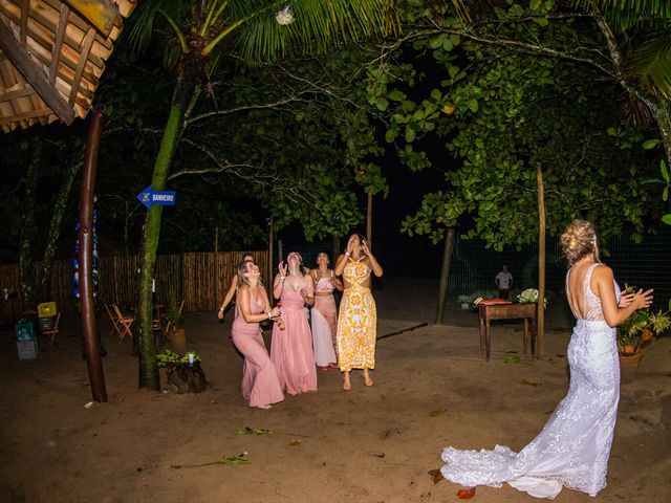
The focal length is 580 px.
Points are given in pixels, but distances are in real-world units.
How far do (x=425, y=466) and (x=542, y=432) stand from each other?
116cm

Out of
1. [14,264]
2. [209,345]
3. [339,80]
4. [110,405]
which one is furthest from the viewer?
[14,264]

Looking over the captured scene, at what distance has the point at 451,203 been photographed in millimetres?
8992

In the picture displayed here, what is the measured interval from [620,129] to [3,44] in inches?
293

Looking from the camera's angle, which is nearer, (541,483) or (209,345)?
(541,483)

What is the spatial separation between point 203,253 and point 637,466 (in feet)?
46.3

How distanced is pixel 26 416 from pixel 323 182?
18.1ft

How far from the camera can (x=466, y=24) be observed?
6770 mm

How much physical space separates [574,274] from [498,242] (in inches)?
193

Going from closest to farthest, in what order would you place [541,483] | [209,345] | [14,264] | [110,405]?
[541,483] → [110,405] → [209,345] → [14,264]

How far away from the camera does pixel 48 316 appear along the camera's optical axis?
1157 centimetres

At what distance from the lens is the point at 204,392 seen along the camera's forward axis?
8.40m

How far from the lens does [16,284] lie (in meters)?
15.3

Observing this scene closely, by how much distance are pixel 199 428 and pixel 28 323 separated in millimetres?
5778

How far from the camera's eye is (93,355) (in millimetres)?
7656

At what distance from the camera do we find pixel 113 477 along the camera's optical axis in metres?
5.51

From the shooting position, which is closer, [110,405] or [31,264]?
[110,405]

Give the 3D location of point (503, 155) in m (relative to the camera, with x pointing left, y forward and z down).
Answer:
(-2.73, 9.35, -1.56)

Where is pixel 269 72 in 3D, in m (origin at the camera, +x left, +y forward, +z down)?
(1.09, 9.62, -2.98)

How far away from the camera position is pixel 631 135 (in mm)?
7914

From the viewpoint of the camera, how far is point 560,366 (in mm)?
9398

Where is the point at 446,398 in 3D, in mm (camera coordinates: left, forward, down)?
(-1504, 7832, 2002)

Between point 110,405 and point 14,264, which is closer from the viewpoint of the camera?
point 110,405
